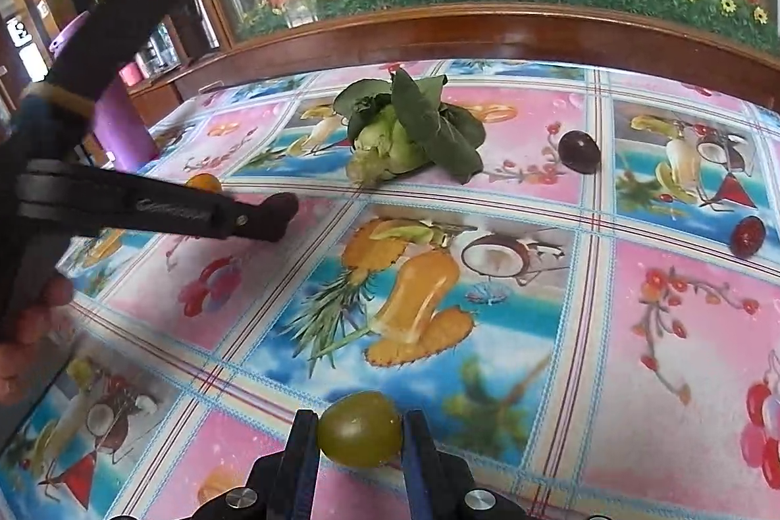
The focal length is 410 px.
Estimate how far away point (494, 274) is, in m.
0.177
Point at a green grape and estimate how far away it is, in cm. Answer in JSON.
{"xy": [360, 429], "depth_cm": 11.1}
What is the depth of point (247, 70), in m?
1.198
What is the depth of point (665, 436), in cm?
10.8
